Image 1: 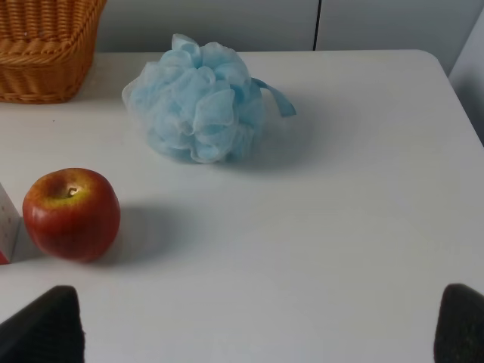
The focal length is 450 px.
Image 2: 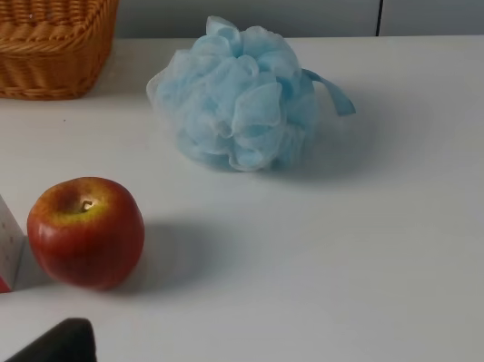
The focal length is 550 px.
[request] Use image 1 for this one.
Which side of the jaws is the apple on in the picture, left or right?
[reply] left
